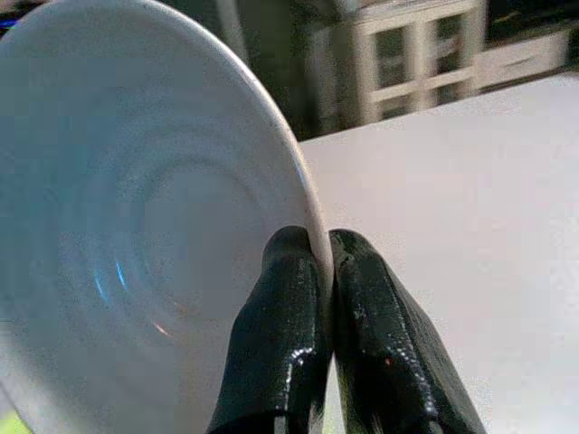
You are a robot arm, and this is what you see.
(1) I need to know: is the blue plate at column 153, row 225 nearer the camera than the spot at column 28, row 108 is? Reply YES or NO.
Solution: NO.
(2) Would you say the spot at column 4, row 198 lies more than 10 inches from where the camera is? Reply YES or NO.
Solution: NO.
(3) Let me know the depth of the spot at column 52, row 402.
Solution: About 0.139 metres from the camera.
